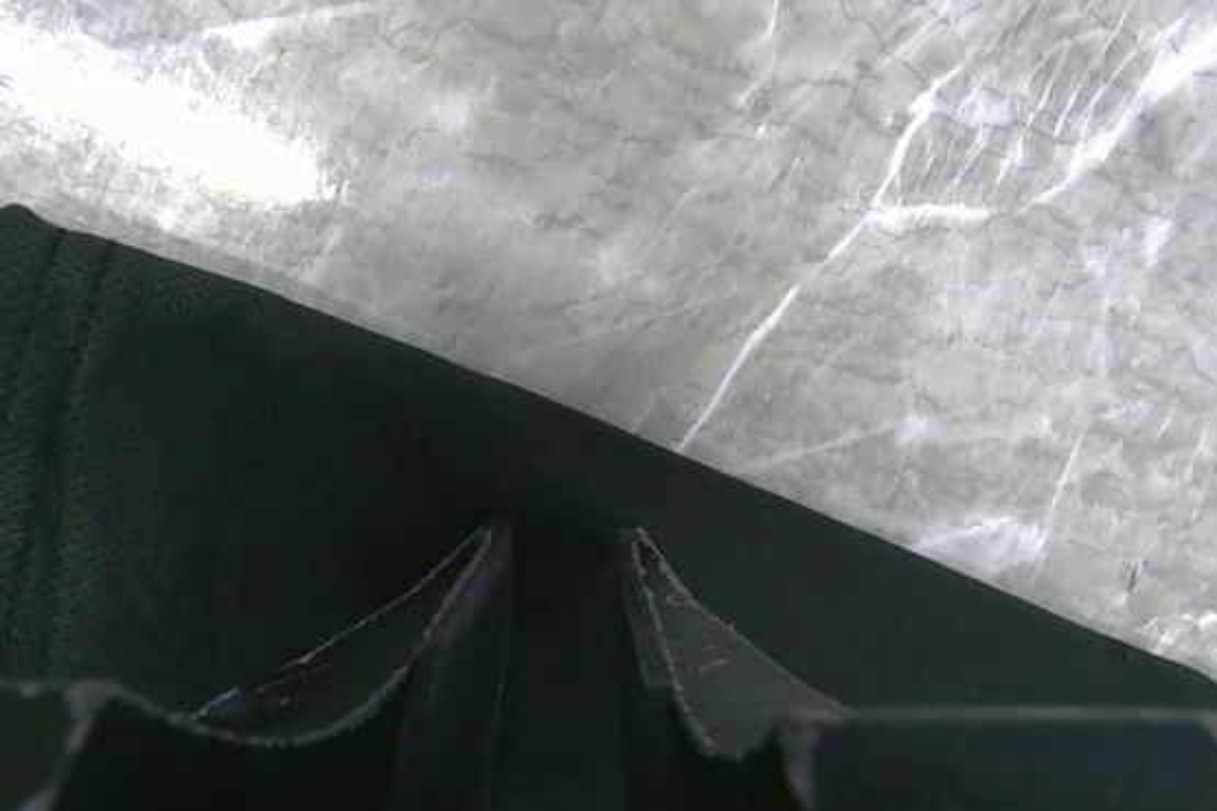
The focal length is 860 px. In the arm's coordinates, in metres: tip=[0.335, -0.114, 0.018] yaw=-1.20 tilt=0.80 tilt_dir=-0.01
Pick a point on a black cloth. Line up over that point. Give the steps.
Black cloth: at (169, 472)
Where the gripper would land: (543, 533)
Error right in the image ≈ -0.061 m
Error up in the image ≈ 0.014 m
Image right, in the arm's axes = (cos(yaw), sin(yaw)) = (cos(-1.20), sin(-1.20)) = (0.362, -0.932)
Image up, in the arm's axes = (-sin(yaw), cos(yaw)) = (0.932, 0.362)
Move = error right × image right + error up × image up = -0.061 × (0.362, -0.932) + 0.014 × (0.932, 0.362) = (-0.009, 0.062) m
New position = tip + move = (0.335, -0.114) + (-0.009, 0.062) = (0.326, -0.052) m
Distance to move = √((-0.009)² + 0.062²) = 0.063 m
Lined up before the move (within 0.02 m)? 0.063 ≥ 0.02, so no
